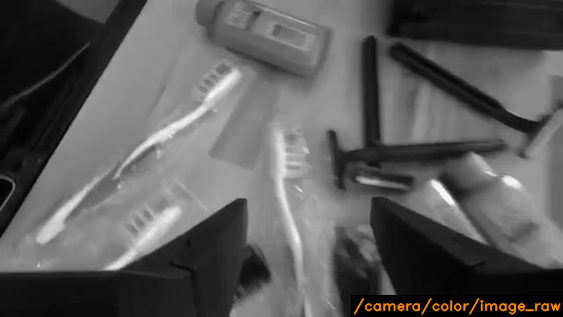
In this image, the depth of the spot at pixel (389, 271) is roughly 0.092 m.
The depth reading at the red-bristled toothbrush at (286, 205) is 0.167 m.
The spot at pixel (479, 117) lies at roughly 0.187 m from the camera.
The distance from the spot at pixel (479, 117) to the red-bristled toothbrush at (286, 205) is 0.141 m.
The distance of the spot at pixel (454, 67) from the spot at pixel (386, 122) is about 0.068 m.
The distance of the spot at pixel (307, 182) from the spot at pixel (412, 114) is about 0.084 m.
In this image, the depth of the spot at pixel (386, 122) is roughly 0.186 m.
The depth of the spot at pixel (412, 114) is 0.187 m.
